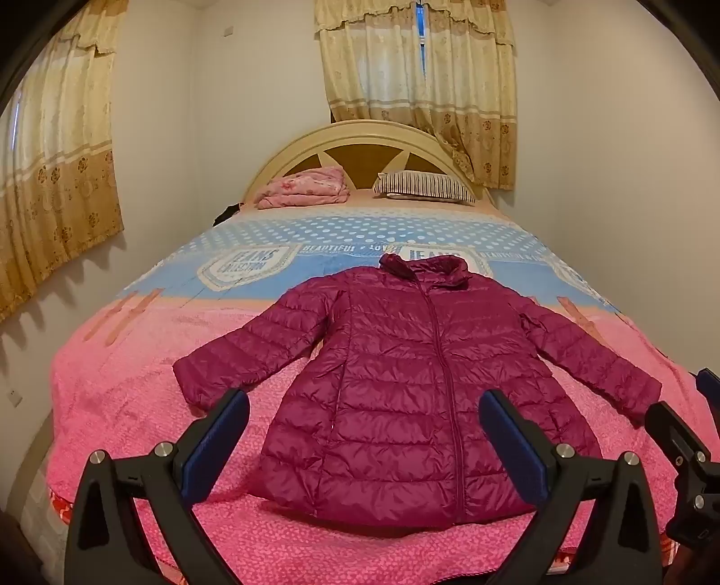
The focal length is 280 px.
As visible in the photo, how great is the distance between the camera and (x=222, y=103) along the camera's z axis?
5.164 feet

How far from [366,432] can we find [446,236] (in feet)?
2.778

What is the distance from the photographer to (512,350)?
390 mm

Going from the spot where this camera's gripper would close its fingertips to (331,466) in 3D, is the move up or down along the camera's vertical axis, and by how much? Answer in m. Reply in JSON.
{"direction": "down", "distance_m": 0.137}

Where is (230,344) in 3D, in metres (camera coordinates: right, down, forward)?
(-0.232, 0.061, 0.445)

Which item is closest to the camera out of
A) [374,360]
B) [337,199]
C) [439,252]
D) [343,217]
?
[374,360]

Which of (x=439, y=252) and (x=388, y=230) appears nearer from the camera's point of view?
(x=439, y=252)

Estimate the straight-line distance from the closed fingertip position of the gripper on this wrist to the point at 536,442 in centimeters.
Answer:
8.4

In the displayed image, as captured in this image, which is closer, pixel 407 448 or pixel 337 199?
pixel 407 448

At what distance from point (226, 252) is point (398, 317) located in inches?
28.36

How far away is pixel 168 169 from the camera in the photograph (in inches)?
60.58

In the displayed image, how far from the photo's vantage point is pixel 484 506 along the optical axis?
22.4 cm

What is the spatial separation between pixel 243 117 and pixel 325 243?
5.543 ft

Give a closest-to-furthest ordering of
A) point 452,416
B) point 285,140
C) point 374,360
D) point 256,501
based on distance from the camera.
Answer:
point 256,501, point 452,416, point 374,360, point 285,140

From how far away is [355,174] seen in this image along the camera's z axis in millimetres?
1827

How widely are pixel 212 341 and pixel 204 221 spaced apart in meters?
2.203

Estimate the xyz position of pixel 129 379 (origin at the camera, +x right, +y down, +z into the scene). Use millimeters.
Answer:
(-432, 128, 368)

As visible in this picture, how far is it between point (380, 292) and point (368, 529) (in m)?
0.429

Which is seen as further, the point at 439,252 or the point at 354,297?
the point at 439,252

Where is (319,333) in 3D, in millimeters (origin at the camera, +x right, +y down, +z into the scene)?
(-75, 40, 475)

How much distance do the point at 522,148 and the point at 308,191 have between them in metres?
1.623

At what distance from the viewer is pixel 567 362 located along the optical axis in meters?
0.382

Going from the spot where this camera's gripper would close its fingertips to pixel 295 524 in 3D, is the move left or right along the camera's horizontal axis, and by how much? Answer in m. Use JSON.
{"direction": "left", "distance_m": 0.075}

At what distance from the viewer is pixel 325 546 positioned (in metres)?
0.213

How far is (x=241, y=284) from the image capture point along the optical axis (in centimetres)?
67.8

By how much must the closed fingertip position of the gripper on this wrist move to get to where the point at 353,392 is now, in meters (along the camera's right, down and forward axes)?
(-0.012, 0.072, 0.220)

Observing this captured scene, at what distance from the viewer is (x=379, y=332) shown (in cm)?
43.9
